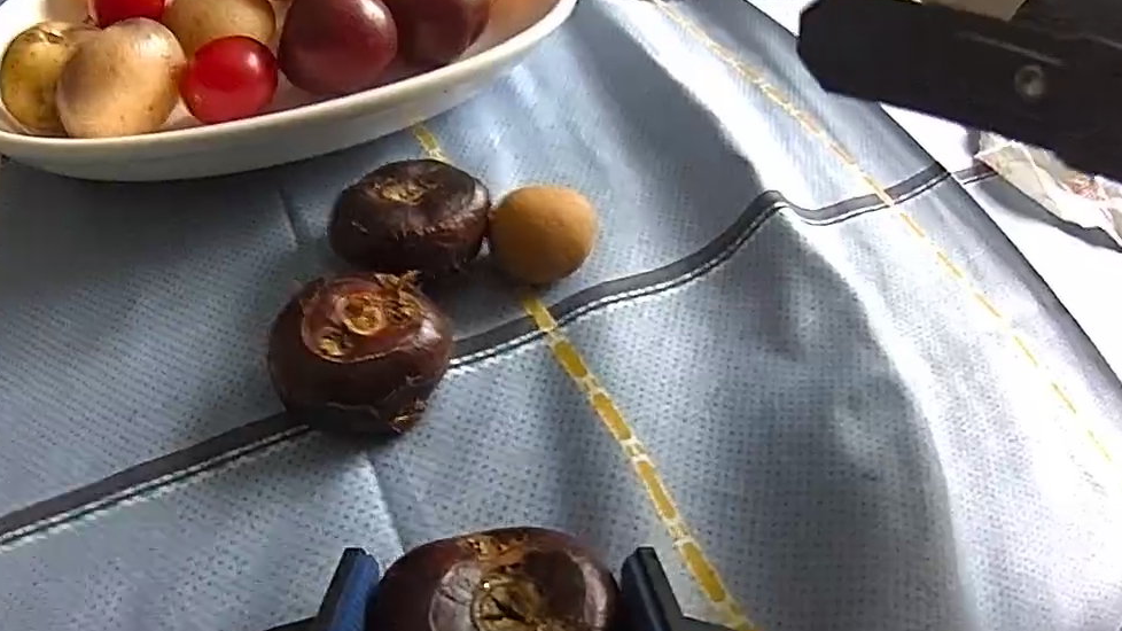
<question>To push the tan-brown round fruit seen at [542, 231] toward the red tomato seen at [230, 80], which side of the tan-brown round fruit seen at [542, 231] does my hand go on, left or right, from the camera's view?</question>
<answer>Right</answer>
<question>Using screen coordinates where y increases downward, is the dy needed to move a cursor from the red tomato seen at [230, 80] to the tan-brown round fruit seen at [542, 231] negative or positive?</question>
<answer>Positive</answer>
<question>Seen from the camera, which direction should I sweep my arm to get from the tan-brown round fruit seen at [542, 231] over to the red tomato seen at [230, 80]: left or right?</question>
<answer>Left</answer>
